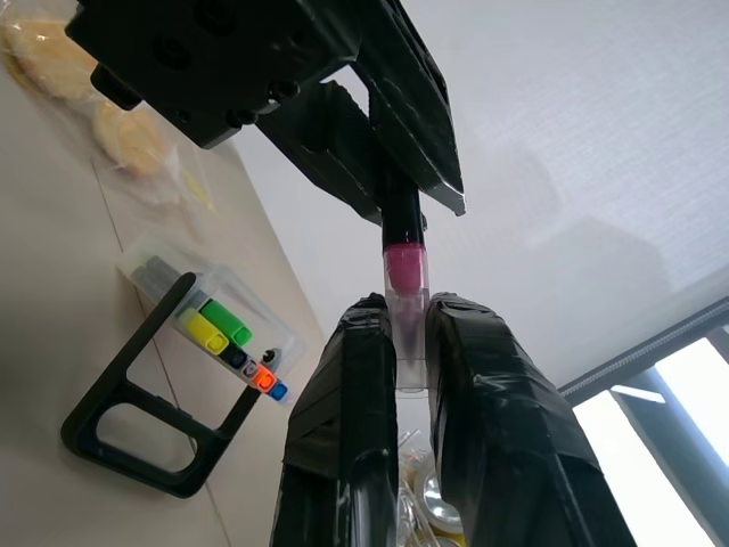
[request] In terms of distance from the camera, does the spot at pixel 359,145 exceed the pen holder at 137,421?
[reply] no
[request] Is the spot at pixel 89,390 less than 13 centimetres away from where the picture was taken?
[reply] no
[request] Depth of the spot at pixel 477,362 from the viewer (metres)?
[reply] 0.065 metres
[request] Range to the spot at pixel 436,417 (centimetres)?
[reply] 7.5 centimetres
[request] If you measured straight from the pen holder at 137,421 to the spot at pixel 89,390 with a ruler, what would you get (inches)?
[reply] 1.3 inches
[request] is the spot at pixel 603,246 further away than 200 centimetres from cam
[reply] no
